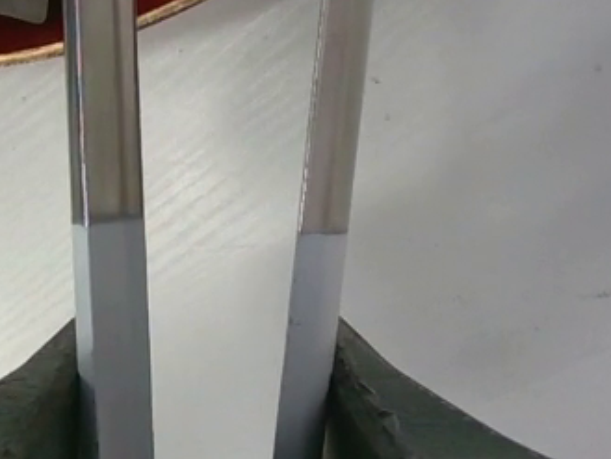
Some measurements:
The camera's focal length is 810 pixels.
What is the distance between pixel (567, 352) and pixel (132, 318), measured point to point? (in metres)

0.14 metres

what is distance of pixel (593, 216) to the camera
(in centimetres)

20 centimetres

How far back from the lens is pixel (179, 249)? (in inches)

8 inches

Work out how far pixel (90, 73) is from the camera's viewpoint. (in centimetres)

9 centimetres

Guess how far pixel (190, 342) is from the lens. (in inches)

9 inches

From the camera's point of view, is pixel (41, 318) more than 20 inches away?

no

